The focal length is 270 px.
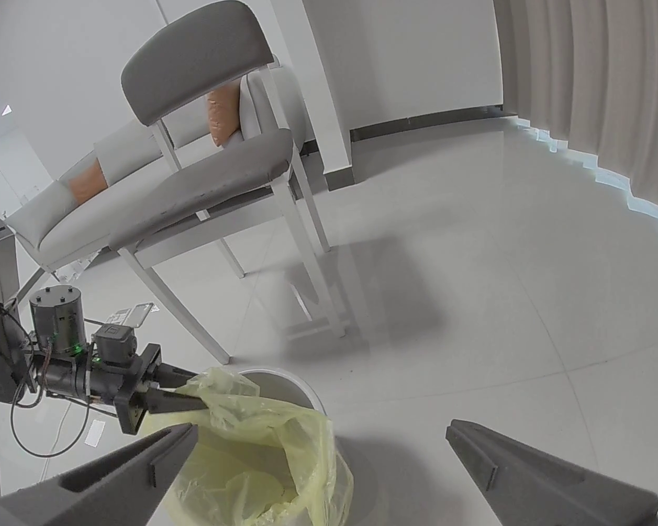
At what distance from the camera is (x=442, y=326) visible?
0.596 metres

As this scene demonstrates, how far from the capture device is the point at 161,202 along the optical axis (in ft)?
1.446

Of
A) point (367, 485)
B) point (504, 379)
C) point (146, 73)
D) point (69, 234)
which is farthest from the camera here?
point (69, 234)

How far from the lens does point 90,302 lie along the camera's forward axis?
128.0 cm

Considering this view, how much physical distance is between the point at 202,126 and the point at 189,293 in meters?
1.120

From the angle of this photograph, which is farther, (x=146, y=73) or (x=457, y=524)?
(x=146, y=73)

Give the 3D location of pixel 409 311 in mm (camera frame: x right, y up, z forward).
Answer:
(203, -118, 659)

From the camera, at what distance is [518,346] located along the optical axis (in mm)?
499

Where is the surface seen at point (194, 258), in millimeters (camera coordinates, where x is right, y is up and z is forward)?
(-652, 32, 1233)

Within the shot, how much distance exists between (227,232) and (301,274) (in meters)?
0.454

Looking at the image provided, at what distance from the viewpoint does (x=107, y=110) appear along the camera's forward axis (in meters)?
1.619

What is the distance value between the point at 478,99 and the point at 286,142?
175.5 centimetres

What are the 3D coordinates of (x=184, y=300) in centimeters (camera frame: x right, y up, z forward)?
(-57.4, -13.9, 98.6)

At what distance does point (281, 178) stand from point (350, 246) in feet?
1.776

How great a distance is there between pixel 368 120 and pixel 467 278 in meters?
1.452

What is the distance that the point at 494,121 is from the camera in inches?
63.40

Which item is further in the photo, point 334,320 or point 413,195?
point 413,195

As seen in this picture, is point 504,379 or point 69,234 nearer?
point 504,379

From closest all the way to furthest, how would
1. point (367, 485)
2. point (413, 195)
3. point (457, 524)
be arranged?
point (457, 524)
point (367, 485)
point (413, 195)

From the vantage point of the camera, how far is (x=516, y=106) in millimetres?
1430

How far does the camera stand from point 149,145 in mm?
1601

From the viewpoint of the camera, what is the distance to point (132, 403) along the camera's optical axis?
0.208 meters

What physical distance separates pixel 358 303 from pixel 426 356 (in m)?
0.236
